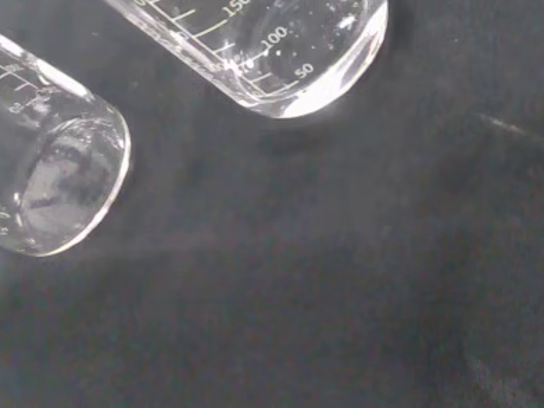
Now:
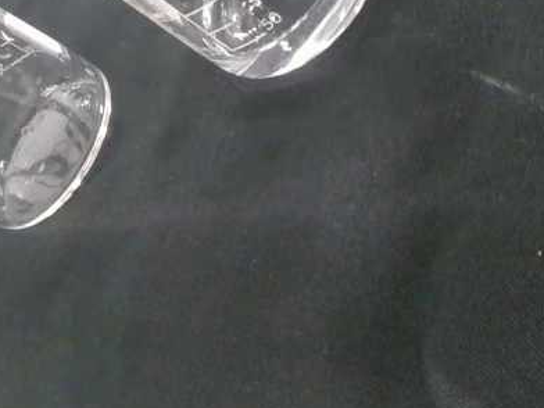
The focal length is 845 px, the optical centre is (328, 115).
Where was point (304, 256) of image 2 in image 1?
[345, 271]
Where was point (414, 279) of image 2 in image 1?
[449, 286]
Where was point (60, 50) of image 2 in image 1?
[84, 93]
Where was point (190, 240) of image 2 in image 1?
[231, 261]
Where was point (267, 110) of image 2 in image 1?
[292, 145]
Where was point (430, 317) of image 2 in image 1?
[467, 316]
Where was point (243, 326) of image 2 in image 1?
[294, 333]
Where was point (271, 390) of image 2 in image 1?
[328, 384]
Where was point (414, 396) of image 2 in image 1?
[459, 380]
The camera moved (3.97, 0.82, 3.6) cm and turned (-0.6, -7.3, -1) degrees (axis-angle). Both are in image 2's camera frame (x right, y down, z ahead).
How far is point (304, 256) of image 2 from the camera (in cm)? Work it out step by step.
Match in image 1: (345, 271)
Lens distortion: small
Without the rotation = (345, 271) rotated by (0.6, 7.3, 1) degrees = (451, 265)
Disparity in x = 451 − 304 = 147 px
Pixels from centre = 451 − 328 = 123 px
Depth = (focal length × move right − pixels from centre × move ahead) ÷ disparity = (845 × 3.97 − 123 × 3.6) ÷ 147 = (3354.65 − 442.8) ÷ 147 = 2911.85 ÷ 147 = 19.8 cm
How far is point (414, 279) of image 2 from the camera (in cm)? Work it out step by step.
Match in image 1: (449, 286)
Lens distortion: small
Without the rotation = (449, 286) rotated by (0.6, 7.3, 1) degrees = (558, 284)
Disparity in x = 558 − 414 = 144 px
Pixels from centre = 558 − 328 = 230 px
Depth = (focal length × move right − pixels from centre × move ahead) ÷ disparity = (845 × 3.97 − 230 × 3.6) ÷ 144 = (3354.65 − 828) ÷ 144 = 2526.65 ÷ 144 = 17.5 cm
